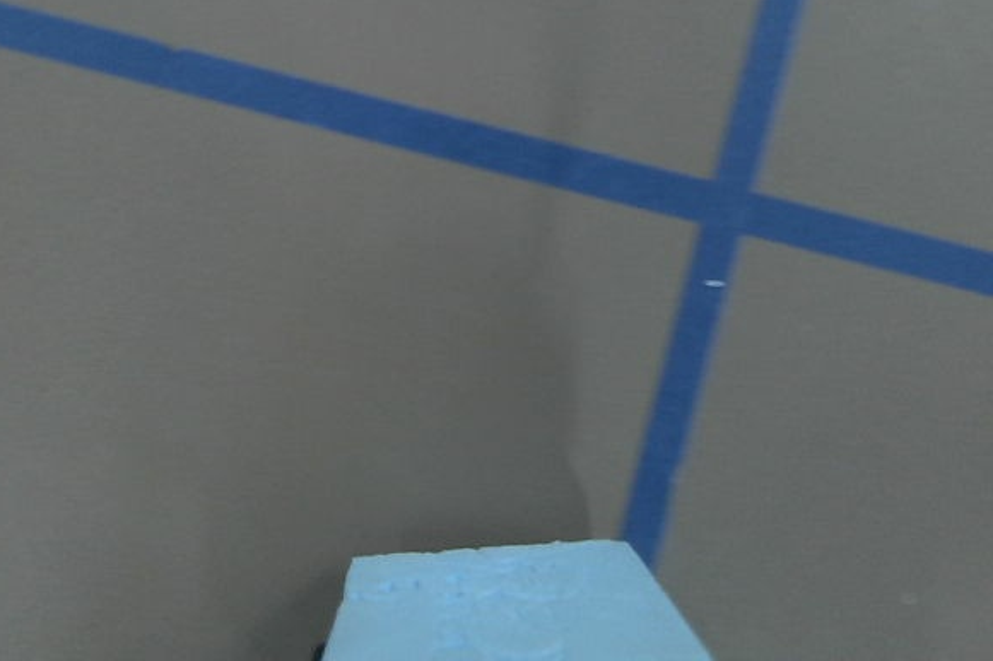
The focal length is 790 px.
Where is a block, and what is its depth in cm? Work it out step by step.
Position in the image: (561, 600)
Edges: (344, 600), (669, 600)
Size in pixels = 669 - 344 = 325 px
Real size ≈ 5.7 cm
Distance from the camera = focal length · real size / size in pixels = 790 · 5.7 / 325 = 13.9 cm
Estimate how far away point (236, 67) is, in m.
0.18
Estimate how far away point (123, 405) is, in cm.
18.3
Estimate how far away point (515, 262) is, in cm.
18.4
